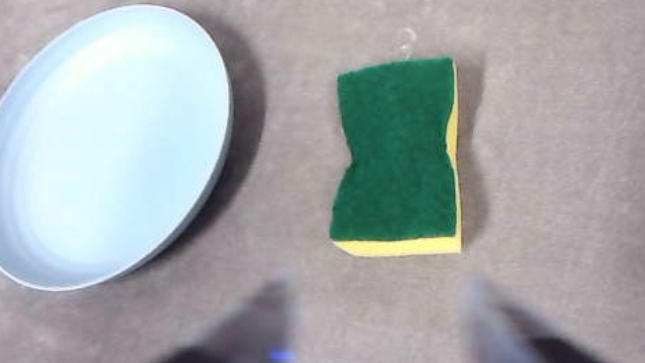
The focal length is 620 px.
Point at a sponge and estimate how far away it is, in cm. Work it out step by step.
Pixel: (397, 157)
Edges: (391, 61), (396, 255)
Size in pixels = √((396 − 391)² + (255 − 61)²) = 194 px
True size ≈ 10.4 cm
Depth = focal length × true size / size in pixels = 620 × 10.4 / 194 = 33.2 cm
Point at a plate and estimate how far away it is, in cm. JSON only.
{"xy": [104, 146], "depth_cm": 43.1}
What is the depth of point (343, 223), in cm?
31.9
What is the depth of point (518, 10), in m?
0.36
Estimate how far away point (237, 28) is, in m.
0.43
